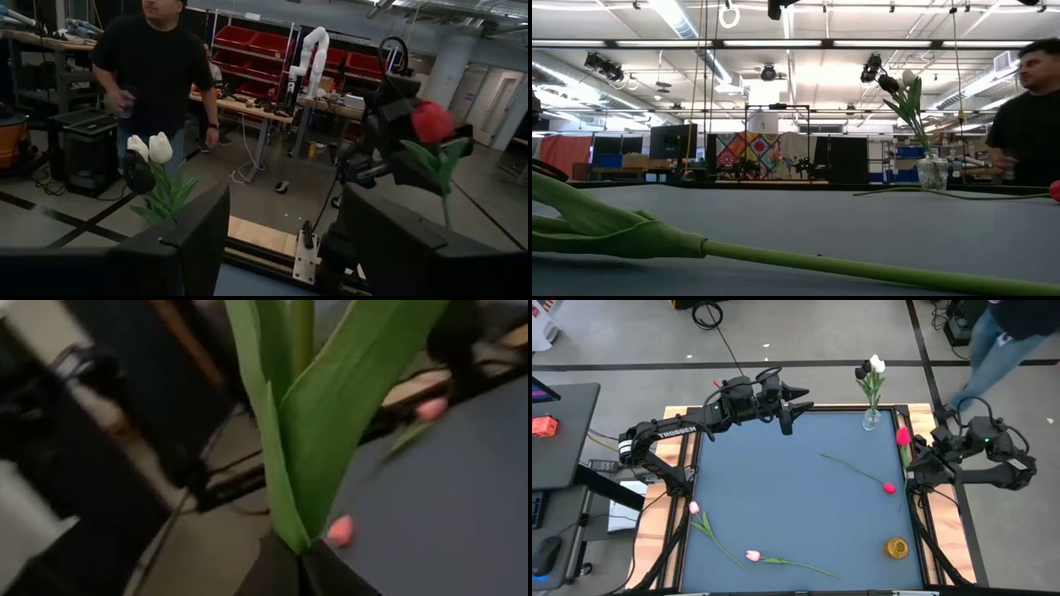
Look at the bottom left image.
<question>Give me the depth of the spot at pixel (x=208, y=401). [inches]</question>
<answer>156.9</answer>
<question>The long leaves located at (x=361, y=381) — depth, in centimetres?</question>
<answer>10.5</answer>
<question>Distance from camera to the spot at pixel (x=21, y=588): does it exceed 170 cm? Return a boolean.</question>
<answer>True</answer>
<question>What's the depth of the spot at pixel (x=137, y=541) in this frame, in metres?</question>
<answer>2.937</answer>
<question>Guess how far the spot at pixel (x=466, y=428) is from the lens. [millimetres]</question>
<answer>732</answer>
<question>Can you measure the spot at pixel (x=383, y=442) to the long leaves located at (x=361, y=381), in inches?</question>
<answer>30.2</answer>
